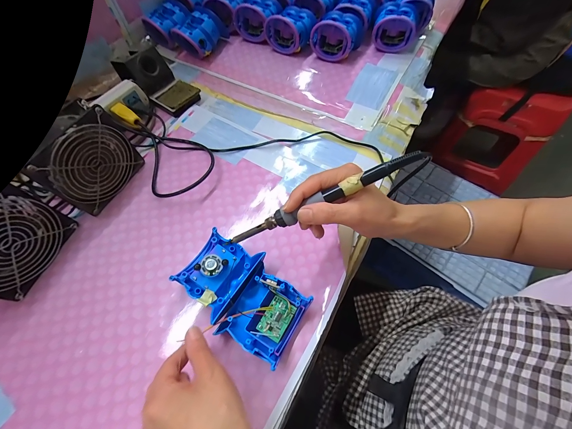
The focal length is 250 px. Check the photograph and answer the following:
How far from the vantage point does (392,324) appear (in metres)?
0.44

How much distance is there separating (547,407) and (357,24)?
1.964 ft

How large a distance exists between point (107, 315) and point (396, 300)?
458mm

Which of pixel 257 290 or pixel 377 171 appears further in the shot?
pixel 257 290

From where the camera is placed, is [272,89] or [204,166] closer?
[204,166]

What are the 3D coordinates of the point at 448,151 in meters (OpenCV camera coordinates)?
(0.692, -0.269, 1.061)

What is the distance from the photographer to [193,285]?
0.31 metres

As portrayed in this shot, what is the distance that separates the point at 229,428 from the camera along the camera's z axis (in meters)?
0.18

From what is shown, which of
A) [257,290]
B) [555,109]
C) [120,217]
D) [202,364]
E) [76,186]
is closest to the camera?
[202,364]

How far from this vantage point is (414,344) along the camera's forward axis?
368 millimetres

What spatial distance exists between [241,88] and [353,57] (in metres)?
0.25

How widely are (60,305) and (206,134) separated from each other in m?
0.33

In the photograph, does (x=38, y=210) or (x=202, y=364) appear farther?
(x=38, y=210)

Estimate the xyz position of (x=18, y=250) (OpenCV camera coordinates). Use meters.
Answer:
(-0.332, 0.045, 0.309)

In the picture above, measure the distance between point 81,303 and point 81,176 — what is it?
0.551 feet

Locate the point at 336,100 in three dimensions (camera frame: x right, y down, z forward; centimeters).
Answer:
(9.9, -22.2, 48.7)

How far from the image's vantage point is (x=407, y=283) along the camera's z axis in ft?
2.80

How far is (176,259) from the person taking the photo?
0.35 meters

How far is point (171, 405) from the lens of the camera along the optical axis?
19.1 centimetres

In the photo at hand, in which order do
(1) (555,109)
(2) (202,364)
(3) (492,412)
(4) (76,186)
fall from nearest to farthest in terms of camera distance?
(3) (492,412)
(2) (202,364)
(4) (76,186)
(1) (555,109)

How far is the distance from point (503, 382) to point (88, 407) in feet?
1.28

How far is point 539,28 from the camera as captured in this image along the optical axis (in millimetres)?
743

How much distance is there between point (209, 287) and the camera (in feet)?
0.99
